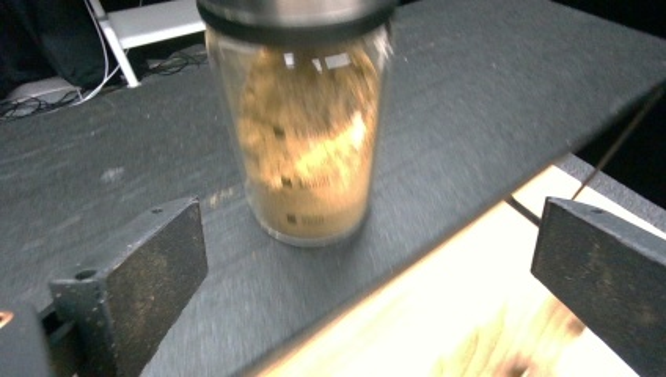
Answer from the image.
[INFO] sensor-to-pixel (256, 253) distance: 10.1 inches
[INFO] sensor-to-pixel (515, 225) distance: 15.5 inches
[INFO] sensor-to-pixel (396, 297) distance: 13.2 inches
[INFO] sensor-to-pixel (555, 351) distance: 11.9 inches
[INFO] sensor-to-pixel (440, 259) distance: 14.3 inches
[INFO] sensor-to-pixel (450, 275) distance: 13.7 inches
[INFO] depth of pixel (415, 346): 11.9 inches
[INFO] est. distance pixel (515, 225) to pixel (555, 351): 5.4 inches
